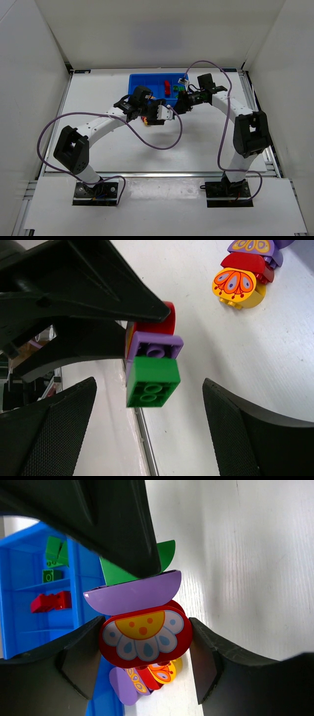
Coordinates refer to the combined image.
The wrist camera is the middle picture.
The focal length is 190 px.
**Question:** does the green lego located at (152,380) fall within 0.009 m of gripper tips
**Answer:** no

